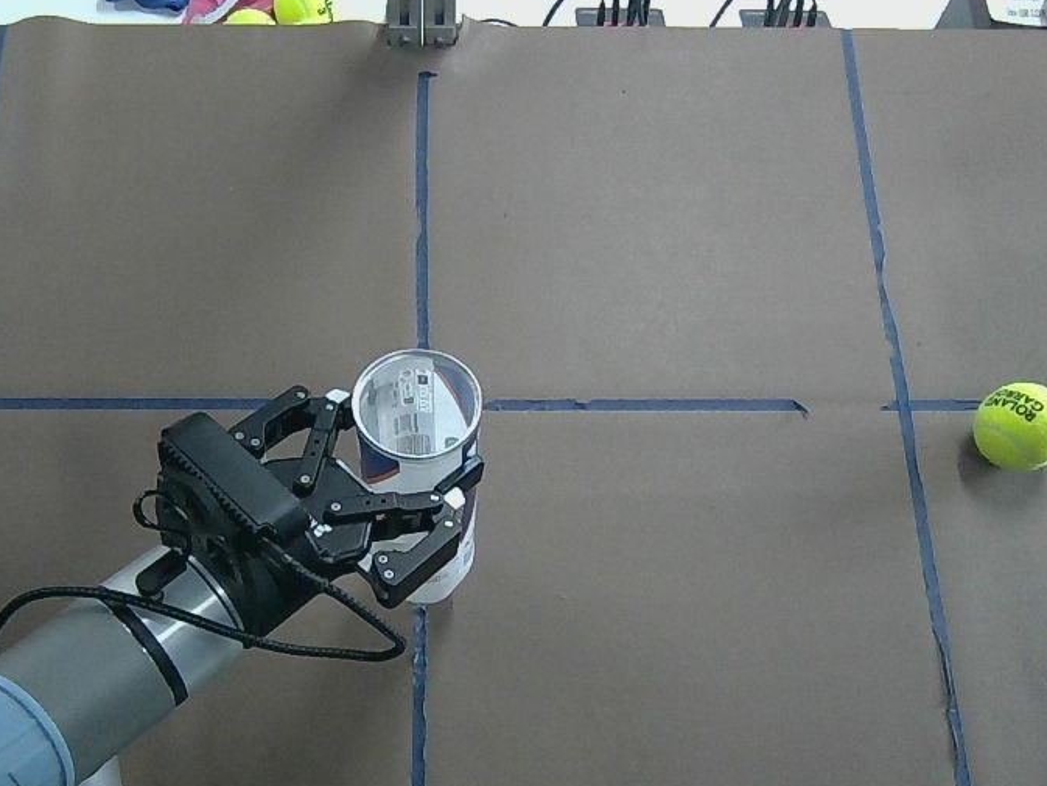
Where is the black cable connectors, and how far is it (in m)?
(791, 7), 1.119 m
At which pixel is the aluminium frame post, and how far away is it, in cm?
(419, 8), 99.1 cm
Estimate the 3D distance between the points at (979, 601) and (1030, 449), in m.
0.124
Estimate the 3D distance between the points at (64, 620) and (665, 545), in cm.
48.1
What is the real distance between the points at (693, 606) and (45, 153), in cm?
69.1
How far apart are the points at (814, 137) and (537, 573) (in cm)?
49.6
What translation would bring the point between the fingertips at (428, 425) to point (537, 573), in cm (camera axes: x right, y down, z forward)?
8.2, 9.7, 18.1
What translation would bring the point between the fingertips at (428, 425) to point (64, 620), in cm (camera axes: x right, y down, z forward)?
-17.9, 10.9, -12.7
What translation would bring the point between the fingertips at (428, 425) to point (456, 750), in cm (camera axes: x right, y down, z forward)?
1.8, 22.5, 12.7
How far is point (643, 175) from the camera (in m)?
0.981
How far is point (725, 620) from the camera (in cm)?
83.2
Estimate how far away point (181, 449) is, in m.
0.527
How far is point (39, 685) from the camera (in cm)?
51.5
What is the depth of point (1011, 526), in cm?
86.1
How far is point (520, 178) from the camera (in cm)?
98.0
